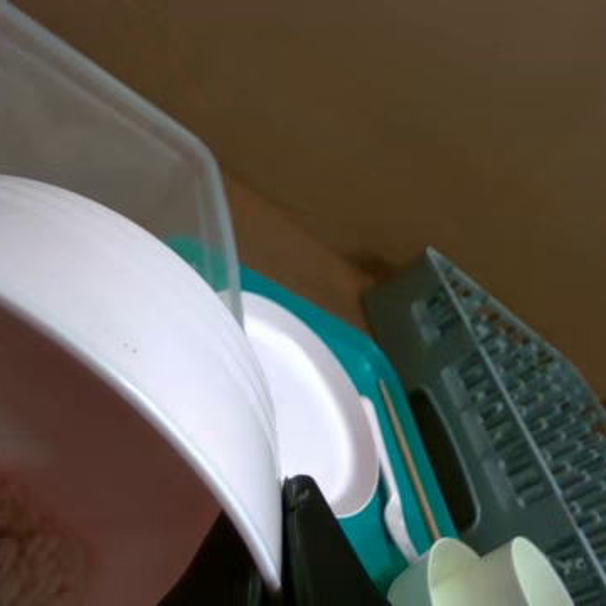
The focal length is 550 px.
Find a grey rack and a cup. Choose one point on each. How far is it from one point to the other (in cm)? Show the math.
Grey rack: pixel (542, 478), depth ≈ 46.7 cm
Cup: pixel (509, 578), depth ≈ 33.5 cm
Offset in the image plane ≈ 8.7 cm
Depth offset = 46.7 - 33.5 = 13.2 cm
Distance = √(offset in the image plane² + depth offset²) = √(8.7² + 13.2²) = 15.8 cm
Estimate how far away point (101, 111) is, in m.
0.34
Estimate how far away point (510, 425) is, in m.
0.51
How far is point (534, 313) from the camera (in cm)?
90.5
